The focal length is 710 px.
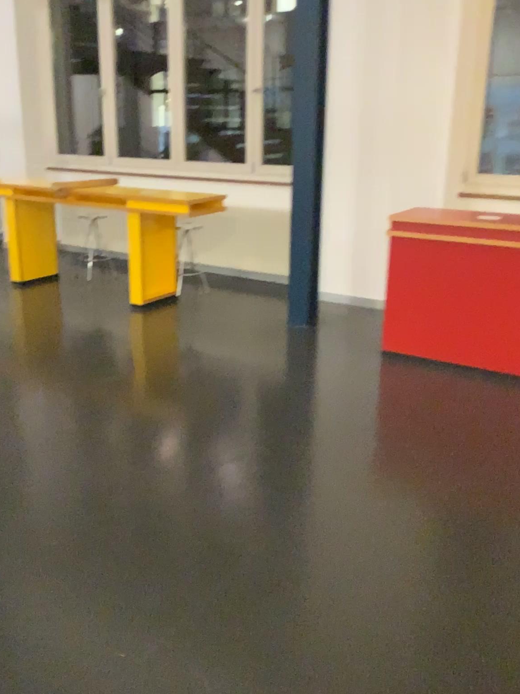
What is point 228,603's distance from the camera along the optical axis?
87.6 inches

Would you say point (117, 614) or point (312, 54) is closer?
point (117, 614)

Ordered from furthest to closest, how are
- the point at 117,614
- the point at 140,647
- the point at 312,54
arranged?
the point at 312,54
the point at 117,614
the point at 140,647

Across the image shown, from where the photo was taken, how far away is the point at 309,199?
16.1 ft

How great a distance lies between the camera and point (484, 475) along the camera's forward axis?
9.96 feet

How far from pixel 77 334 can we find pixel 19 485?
2040mm

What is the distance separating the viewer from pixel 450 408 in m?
3.72

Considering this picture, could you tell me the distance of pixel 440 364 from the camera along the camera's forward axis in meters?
4.34

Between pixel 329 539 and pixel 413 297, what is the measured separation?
218 centimetres

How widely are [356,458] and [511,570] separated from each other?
876mm

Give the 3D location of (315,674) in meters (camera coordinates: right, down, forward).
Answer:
(0.15, 0.88, 1.96)

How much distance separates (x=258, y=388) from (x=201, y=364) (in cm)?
49

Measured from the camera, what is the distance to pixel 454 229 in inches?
164

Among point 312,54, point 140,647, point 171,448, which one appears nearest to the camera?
point 140,647

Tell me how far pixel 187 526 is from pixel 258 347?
2.04 m

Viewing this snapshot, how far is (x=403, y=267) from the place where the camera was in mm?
4374

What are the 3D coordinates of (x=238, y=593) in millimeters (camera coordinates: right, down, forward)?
(-69, 777, 2275)

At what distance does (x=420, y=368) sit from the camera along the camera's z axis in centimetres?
431

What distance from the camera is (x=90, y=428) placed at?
11.1 feet

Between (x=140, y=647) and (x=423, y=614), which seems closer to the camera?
(x=140, y=647)

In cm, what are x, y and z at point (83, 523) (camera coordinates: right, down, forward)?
(-65, 65, 262)

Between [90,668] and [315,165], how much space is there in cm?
372
